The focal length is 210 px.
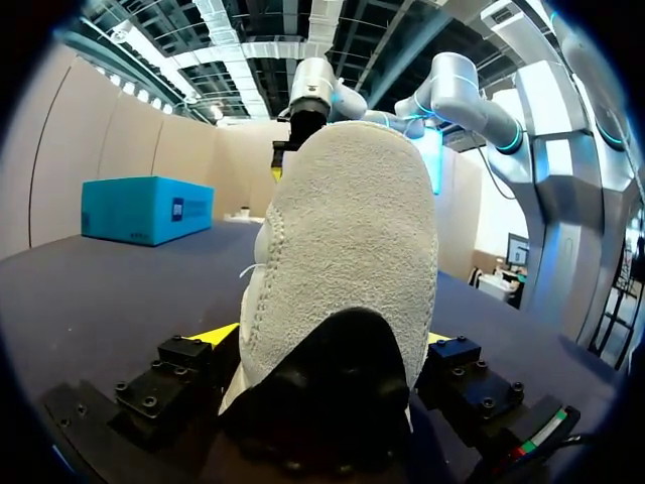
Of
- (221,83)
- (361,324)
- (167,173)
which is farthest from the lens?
(221,83)

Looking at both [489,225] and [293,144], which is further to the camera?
[489,225]

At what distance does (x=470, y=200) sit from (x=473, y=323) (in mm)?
2858

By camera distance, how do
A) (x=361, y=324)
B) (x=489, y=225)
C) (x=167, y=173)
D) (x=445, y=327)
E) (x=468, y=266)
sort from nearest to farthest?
(x=361, y=324)
(x=445, y=327)
(x=167, y=173)
(x=489, y=225)
(x=468, y=266)

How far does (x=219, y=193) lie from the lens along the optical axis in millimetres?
2308

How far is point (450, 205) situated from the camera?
2199 mm

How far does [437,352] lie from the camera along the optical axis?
0.221ft

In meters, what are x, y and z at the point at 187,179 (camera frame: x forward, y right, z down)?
(2.105, -1.590, -0.799)

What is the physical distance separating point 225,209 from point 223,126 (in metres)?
1.116

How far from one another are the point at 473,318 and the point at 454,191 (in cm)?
255.7

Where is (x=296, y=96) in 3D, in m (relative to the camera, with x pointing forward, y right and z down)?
(0.369, -0.051, -0.319)

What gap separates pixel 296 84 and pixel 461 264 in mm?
2884

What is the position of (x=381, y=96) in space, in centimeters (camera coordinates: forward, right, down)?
(355.9, 128.0, -318.1)

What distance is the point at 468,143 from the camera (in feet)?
9.340

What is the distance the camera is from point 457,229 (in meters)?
2.288

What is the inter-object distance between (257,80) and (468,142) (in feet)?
14.328

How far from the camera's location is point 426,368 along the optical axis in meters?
0.071

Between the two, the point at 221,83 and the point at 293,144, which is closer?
the point at 293,144

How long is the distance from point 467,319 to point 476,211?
2971mm

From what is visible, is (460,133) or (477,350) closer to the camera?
(477,350)

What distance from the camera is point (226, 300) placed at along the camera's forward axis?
0.651 ft

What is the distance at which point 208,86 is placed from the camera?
138.36 inches

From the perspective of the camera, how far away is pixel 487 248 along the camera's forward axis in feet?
7.346
